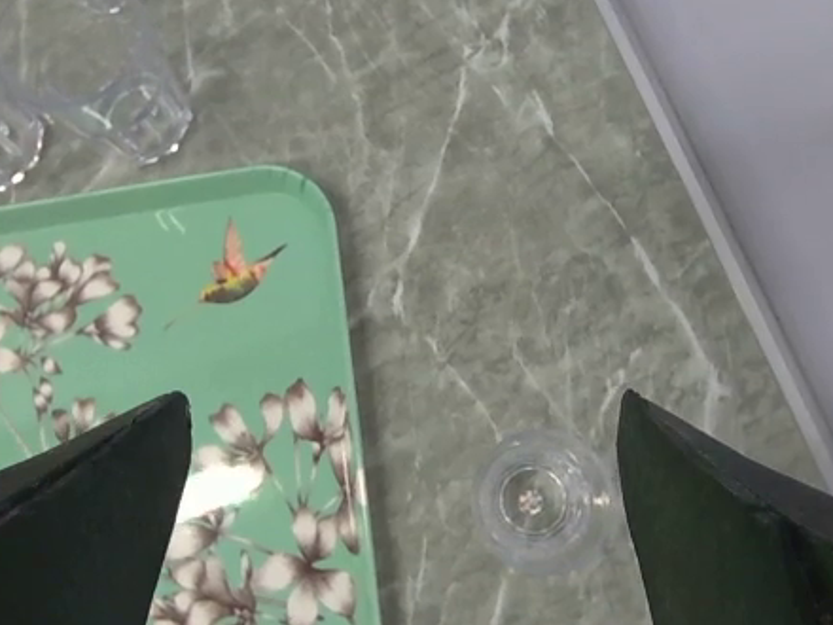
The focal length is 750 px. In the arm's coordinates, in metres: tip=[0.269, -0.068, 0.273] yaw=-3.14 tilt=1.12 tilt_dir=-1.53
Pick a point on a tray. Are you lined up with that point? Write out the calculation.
Tray: pixel (313, 211)
Spot straight below the gripper: (458, 474)
Error right in the image ≈ -0.084 m
Error up in the image ≈ 0.151 m
Image right, in the arm's axes = (cos(yaw), sin(yaw)) = (cos(-3.14), sin(-3.14)) = (-1.000, -0.002)
Image up, in the arm's axes = (-sin(yaw), cos(yaw)) = (0.002, -1.000)
Move = error right × image right + error up × image up = -0.084 × (-1.000, -0.002) + 0.151 × (0.002, -1.000) = (0.084, -0.151) m
Goal = tip + move = (0.269, -0.068) + (0.084, -0.151) = (0.353, -0.219) m
Length of the move = √(0.084² + (-0.151)²) = 0.173 m
Lined up (within 0.02 m)? 0.173 ≥ 0.02, so no
